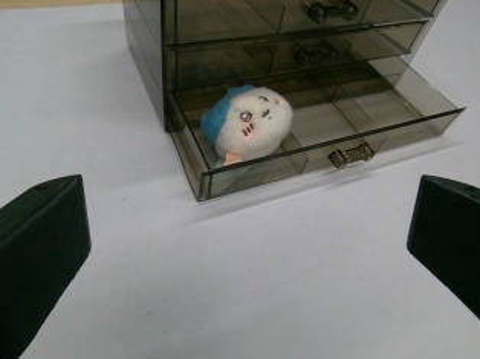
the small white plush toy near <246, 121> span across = 59 millimetres
